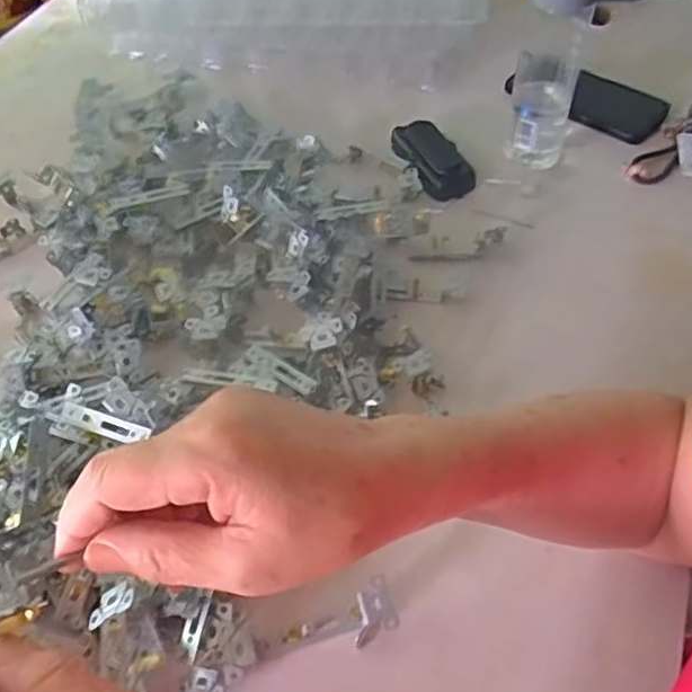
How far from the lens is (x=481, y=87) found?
810 mm

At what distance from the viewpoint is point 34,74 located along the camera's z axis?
0.880 m

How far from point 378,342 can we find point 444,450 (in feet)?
0.918

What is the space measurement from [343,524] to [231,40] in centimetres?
68.3

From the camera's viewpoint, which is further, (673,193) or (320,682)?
(673,193)

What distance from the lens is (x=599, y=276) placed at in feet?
1.979

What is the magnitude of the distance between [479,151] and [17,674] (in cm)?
66.5

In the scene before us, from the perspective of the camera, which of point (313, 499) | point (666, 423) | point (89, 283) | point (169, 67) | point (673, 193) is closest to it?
point (313, 499)

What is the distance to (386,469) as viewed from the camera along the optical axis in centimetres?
26.9

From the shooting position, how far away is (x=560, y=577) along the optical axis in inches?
17.13

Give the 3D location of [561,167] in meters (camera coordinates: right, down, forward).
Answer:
(0.222, -0.183, 0.689)

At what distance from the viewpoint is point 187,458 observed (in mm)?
247

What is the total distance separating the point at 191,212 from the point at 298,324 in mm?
153

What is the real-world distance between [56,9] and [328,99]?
17.53 inches

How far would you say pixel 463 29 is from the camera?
743 mm

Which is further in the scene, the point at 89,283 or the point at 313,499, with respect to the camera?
the point at 89,283

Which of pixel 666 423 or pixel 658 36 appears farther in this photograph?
pixel 658 36

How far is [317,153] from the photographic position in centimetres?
70.2

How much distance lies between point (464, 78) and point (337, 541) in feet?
2.269

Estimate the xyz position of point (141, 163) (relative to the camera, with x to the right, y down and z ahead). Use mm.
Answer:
(-208, -185, 690)

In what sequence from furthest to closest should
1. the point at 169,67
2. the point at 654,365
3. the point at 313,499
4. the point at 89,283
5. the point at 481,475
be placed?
the point at 169,67 → the point at 89,283 → the point at 654,365 → the point at 481,475 → the point at 313,499

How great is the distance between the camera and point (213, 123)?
0.737 meters

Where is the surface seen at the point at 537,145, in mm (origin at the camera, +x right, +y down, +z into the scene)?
(194, -202, 680)
